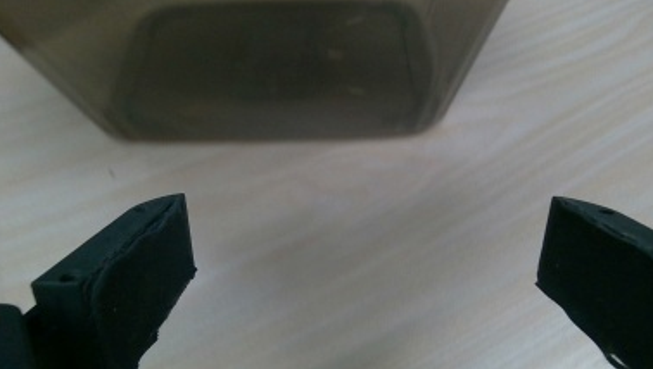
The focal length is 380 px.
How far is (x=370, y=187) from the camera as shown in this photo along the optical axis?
0.20 meters

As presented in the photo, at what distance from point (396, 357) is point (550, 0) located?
27.1 cm

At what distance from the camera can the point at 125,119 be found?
7.73 inches

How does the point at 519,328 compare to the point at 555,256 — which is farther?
the point at 519,328

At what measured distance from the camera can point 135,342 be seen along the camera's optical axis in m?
0.07

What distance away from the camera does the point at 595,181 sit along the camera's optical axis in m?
0.20

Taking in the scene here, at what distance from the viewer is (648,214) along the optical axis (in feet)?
0.61

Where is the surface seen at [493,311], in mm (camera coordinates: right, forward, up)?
(74, 164, -57)

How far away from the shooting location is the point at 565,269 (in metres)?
0.08

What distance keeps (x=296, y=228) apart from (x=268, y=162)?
42mm

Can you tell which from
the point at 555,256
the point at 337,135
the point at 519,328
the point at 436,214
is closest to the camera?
the point at 555,256

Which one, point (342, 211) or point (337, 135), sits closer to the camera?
point (342, 211)

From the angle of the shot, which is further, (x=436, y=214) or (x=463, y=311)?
(x=436, y=214)

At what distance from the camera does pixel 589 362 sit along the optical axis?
153 millimetres

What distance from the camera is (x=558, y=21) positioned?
0.26m

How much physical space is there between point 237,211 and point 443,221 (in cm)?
10.3

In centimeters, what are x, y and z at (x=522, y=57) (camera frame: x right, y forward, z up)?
(12.7, 24.1, 8.2)

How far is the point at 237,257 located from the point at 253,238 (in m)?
0.01

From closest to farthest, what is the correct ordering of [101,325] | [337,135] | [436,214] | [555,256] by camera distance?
[101,325] → [555,256] → [436,214] → [337,135]

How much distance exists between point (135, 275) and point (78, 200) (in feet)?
0.51

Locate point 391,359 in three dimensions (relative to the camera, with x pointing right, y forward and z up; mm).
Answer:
(27, 155, -74)

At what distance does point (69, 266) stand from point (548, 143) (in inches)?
8.84

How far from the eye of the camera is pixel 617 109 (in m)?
0.22
